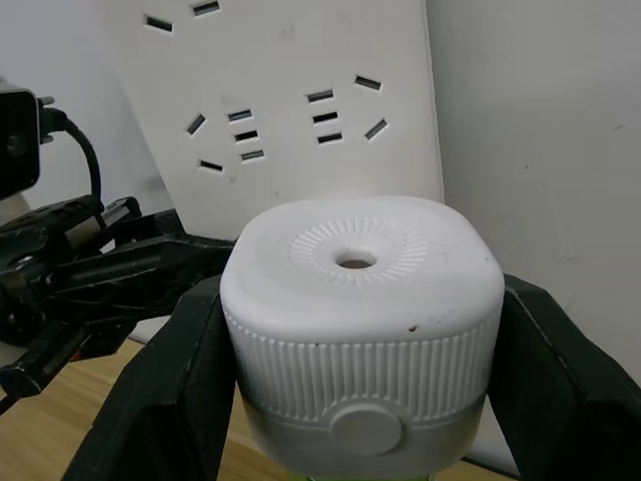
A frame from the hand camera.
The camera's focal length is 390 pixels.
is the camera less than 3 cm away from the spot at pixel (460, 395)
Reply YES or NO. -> NO
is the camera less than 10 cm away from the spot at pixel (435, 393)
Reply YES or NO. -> YES
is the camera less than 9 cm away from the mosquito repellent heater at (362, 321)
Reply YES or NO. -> YES
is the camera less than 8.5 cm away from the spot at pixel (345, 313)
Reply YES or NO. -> YES
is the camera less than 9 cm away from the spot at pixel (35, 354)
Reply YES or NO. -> NO
